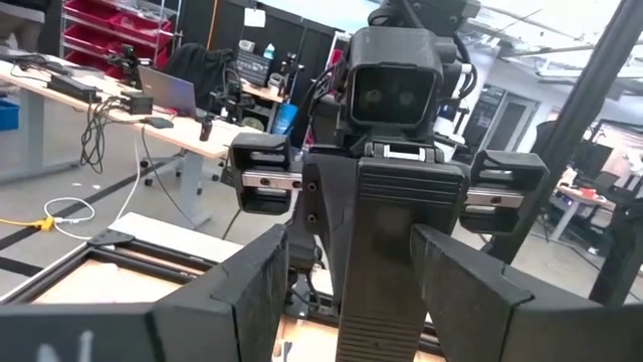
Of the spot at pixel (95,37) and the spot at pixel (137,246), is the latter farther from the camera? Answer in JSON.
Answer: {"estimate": false}
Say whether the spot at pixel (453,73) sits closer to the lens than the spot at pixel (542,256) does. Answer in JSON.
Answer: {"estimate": true}
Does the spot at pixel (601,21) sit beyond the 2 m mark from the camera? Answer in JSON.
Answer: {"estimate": true}
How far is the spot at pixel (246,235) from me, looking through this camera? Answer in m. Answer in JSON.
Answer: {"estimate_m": 2.50}
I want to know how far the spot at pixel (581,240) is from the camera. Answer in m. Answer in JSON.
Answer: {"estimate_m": 4.58}
